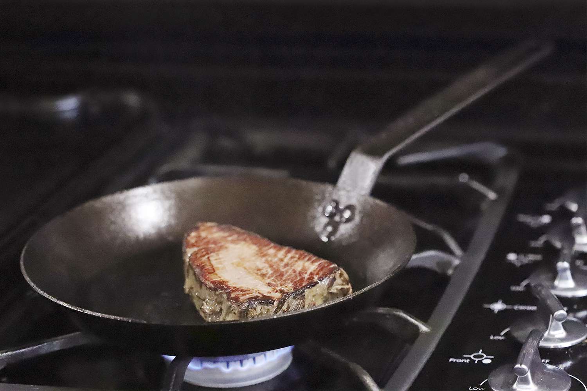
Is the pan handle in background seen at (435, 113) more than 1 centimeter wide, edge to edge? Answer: yep
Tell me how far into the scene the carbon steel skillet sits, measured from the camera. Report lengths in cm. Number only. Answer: 83.9
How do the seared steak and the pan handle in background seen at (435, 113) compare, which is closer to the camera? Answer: seared steak
